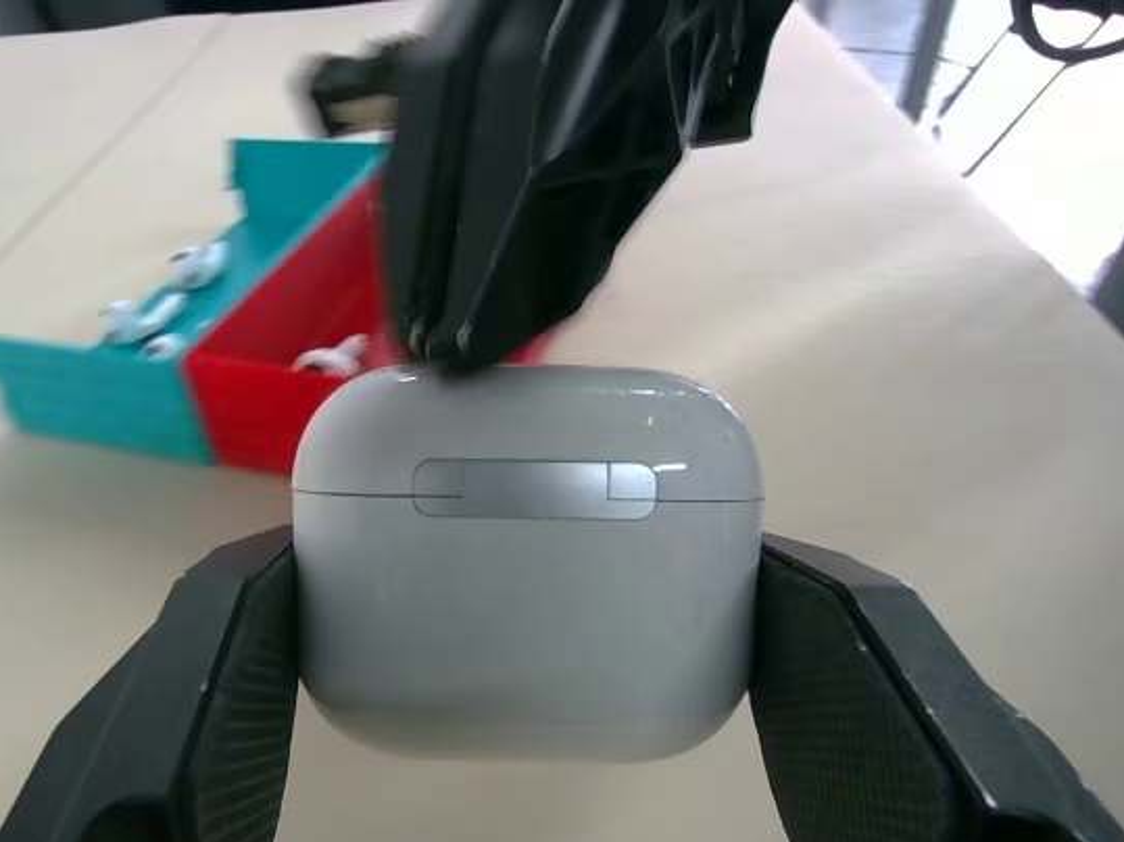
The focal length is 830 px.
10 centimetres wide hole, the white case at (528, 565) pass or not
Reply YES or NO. YES
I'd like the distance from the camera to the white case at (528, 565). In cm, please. 8.7 centimetres
